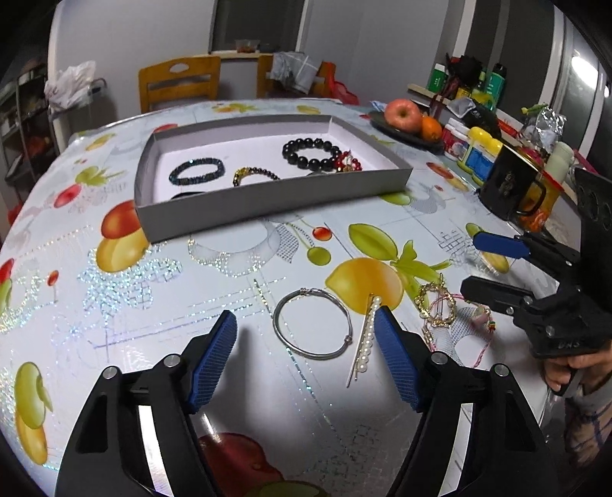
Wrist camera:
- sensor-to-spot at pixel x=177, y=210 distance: 15.4 centimetres
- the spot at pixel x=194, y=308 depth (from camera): 13.6 centimetres
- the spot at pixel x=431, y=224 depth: 24.3 centimetres
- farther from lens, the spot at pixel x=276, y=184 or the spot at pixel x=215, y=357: The spot at pixel x=276, y=184
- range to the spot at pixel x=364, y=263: 18.5 centimetres
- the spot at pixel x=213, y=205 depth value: 16.8 centimetres
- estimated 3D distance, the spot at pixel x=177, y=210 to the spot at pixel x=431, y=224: 25.5 centimetres
